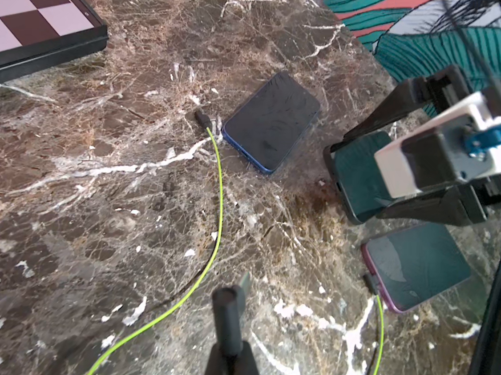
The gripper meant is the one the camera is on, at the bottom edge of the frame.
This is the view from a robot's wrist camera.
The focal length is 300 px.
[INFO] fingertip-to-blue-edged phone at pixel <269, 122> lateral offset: right: 4cm
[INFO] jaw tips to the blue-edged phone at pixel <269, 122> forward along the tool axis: 27cm
